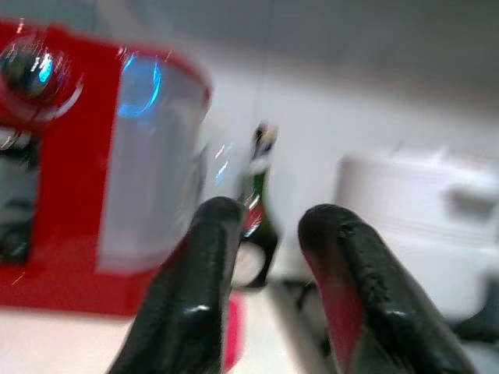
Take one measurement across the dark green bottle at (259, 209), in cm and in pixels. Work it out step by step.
Actual size ≈ 22.8 cm
Endpoints: (252, 287), (268, 125)
Size in pixels = √((268 - 252)² + (287 - 125)²) = 163 px
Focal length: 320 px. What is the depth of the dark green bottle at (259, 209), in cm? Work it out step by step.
Depth = focal length × actual size / size in pixels = 320 × 22.8 / 163 = 44.8 cm
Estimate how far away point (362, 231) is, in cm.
7.6
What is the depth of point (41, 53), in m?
0.283
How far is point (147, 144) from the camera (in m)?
0.312
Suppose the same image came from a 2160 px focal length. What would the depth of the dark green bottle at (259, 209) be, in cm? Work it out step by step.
Depth = focal length × actual size / size in pixels = 2160 × 22.8 / 163 = 302.1 cm
